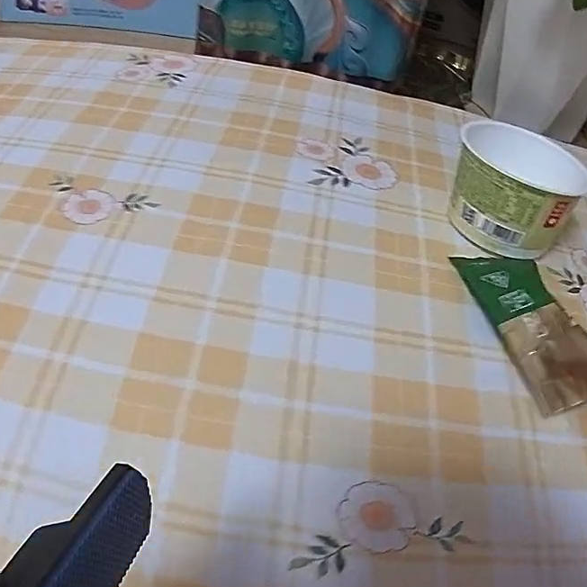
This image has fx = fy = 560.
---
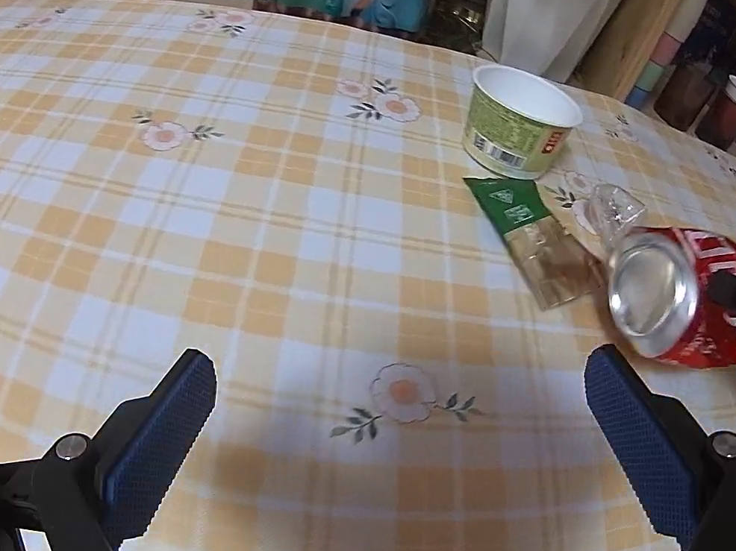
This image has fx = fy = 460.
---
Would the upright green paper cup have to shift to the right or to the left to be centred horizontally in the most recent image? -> left
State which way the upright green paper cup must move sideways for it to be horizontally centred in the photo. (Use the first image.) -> left
